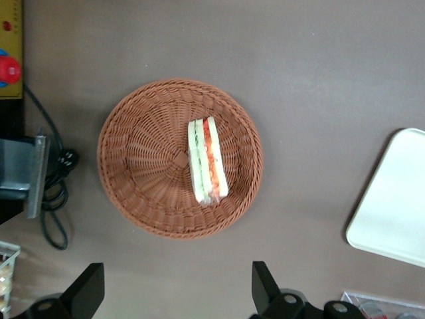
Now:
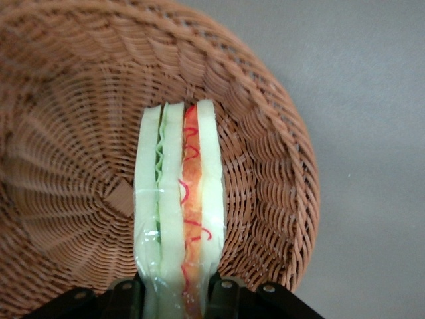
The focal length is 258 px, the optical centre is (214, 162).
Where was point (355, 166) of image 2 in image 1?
[282, 138]
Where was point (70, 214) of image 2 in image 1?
[156, 170]
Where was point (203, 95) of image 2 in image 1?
[212, 112]
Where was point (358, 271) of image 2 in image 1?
[292, 190]
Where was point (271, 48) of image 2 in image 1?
[239, 91]
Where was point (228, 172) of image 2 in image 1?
[226, 143]
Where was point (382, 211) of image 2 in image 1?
[298, 158]
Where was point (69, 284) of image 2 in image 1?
[155, 205]
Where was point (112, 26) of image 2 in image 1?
[179, 91]
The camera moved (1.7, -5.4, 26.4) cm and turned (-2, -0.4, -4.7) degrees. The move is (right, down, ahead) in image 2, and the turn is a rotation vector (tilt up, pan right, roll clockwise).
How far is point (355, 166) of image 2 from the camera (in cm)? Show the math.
Match in image 1: (282, 138)
Lens distortion: small
Without the rotation = (282, 138) rotated by (2, 0.4, 4.7) degrees = (286, 135)
Parallax in x = 286 - 355 = -69 px
Pixels from centre = 286 - 214 = 72 px
Depth = (focal length * move right - pixels from centre * move ahead) / parallax = (258 * 1.7 - 72 * 26.4) / (-69) = (438.6 - 1900.8) / (-69) = -1462.2 / (-69) = 21.2 cm
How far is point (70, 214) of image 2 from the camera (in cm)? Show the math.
Match in image 1: (156, 170)
Lens distortion: small
Without the rotation = (156, 170) rotated by (2, 0.4, 4.7) degrees = (158, 156)
Parallax in x = 158 - 70 = 88 px
Pixels from centre = 158 - 214 = -56 px
Depth = (focal length * move right - pixels from centre * move ahead) / parallax = (258 * 1.7 - (-56) * 26.4) / 88 = (438.6 - (-1478.4)) / 88 = 1917 / 88 = 21.8 cm
